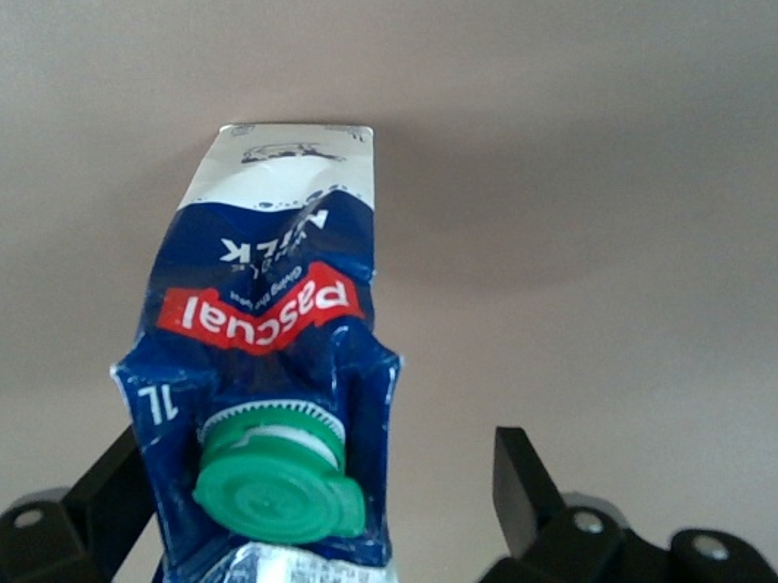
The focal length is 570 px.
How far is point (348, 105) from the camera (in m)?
0.277
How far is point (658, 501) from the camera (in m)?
0.420
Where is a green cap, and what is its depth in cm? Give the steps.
Pixel: (274, 484)
Opposite edges: (198, 477), (344, 469)
Span in the image = sqrt((344 - 198)**2 + (477 - 469)**2) = 146 px
Physical span ~ 2.9 cm
Depth = focal length * physical span / span in the image = 570 * 2.9 / 146 = 11.3 cm
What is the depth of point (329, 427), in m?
0.117
